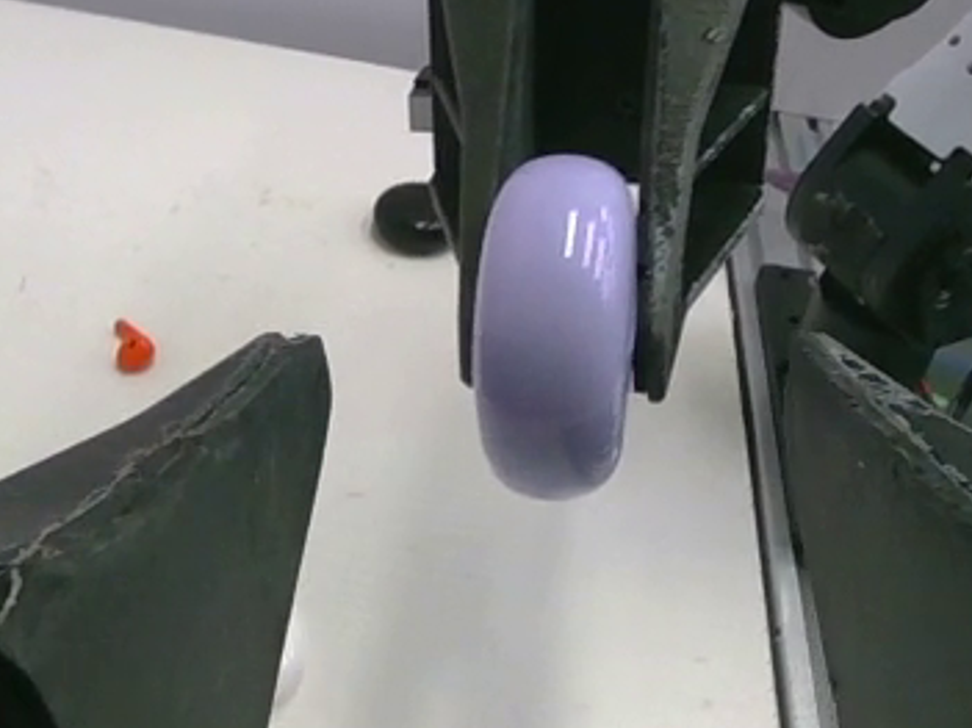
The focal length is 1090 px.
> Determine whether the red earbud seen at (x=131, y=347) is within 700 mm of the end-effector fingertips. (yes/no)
Yes
